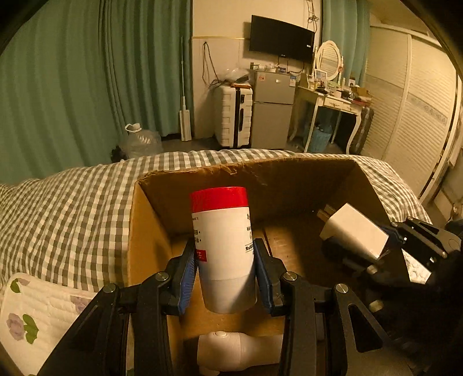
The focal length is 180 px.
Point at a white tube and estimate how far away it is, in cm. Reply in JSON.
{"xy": [220, 350], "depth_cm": 10.7}
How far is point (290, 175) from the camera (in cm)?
15.9
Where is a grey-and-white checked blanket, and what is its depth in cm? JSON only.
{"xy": [74, 214], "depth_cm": 21.0}
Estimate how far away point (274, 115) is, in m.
1.50
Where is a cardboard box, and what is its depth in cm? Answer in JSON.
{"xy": [286, 189], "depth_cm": 17.6}
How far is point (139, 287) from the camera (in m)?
0.07
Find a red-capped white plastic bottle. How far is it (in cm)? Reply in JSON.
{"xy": [220, 210], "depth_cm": 9.5}
